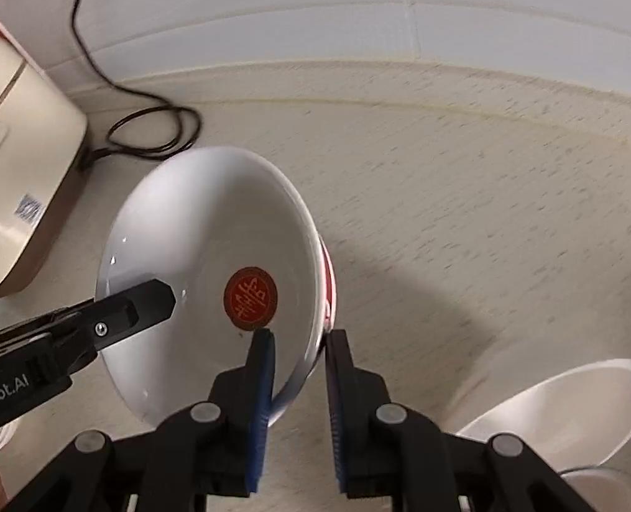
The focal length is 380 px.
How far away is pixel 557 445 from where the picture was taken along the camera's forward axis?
0.573 ft

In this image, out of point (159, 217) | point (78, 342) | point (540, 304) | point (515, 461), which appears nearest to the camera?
point (515, 461)

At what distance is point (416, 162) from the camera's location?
0.941 ft

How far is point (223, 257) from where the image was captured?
170mm

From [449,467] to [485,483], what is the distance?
13 mm

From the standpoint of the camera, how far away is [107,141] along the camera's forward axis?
1.386 ft

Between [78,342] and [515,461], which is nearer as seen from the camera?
[515,461]

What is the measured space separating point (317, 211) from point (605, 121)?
0.835 feet

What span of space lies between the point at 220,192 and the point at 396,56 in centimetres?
22.2

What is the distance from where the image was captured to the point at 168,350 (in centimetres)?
16.2

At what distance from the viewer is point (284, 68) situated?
331 millimetres

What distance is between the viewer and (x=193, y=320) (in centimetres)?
17.1

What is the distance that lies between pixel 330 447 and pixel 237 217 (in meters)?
0.150

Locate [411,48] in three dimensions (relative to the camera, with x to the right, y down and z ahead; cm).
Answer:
(8.0, -16.9, 27.6)

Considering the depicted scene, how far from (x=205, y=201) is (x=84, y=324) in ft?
0.235

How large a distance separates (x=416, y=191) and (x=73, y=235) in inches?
14.17

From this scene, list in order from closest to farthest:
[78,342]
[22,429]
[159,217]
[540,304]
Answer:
1. [78,342]
2. [159,217]
3. [540,304]
4. [22,429]

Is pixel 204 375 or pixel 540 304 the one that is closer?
pixel 204 375

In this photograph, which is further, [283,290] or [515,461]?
[283,290]

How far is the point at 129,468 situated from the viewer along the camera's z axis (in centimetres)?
6.5

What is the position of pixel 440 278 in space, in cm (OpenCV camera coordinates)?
(8.2, 1.5, 24.3)

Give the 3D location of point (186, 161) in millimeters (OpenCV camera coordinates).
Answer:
(-51, -38, 145)

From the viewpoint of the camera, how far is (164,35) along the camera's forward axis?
13.59 inches
